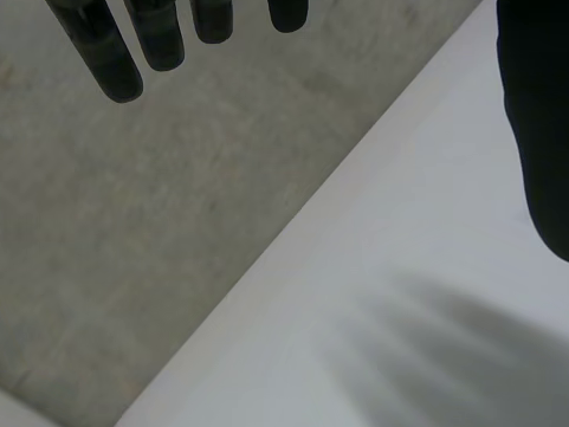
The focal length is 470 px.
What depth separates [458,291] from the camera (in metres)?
0.328

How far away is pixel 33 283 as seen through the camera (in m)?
0.620

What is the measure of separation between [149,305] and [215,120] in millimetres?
275

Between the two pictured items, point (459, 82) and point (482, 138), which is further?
point (459, 82)

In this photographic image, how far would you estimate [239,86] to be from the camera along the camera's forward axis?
2.133 feet

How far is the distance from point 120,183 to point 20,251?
15.1 centimetres

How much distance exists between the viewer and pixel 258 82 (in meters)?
0.656

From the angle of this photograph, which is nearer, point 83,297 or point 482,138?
point 482,138

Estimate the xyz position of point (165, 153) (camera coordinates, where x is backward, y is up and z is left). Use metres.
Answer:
(-0.637, 0.082, 0.162)

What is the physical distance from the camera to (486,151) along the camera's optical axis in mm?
420

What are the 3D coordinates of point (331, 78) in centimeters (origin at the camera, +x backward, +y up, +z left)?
(-68.0, 20.0, -7.0)

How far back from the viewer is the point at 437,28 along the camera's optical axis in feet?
2.328

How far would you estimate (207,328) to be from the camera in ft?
2.109

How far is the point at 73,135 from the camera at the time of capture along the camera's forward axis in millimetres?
608

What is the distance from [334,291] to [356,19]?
432 millimetres

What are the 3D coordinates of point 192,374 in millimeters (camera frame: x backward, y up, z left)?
(-574, -196, 112)

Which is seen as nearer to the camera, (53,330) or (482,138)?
(482,138)

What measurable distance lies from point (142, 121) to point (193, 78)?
90 mm

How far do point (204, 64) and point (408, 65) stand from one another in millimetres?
311

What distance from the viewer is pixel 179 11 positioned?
2.030 ft

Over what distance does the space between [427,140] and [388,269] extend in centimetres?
18.7
